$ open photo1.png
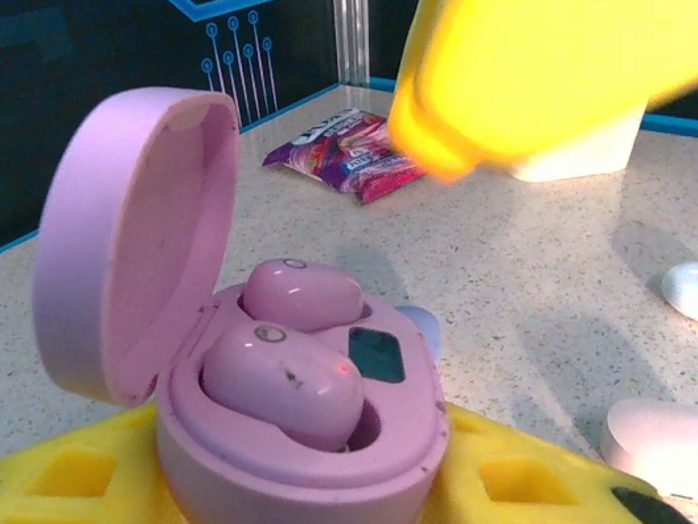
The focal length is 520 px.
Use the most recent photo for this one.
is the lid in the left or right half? left
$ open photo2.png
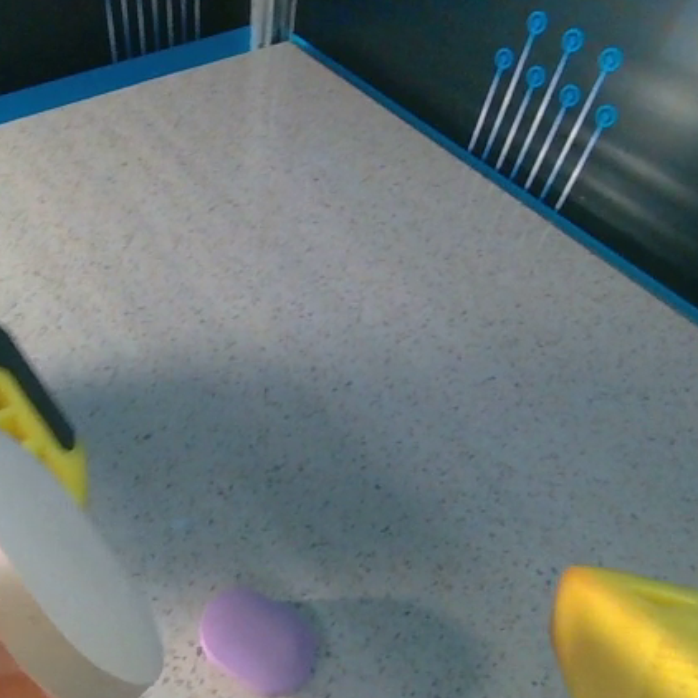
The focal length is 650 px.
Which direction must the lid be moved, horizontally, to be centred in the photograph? right
